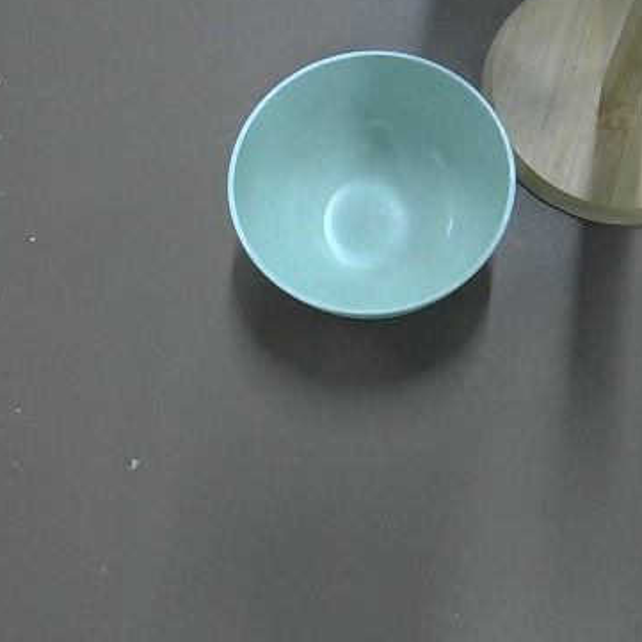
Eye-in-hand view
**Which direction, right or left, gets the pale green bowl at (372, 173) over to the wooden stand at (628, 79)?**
right

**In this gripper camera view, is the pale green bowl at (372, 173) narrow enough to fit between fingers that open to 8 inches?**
yes

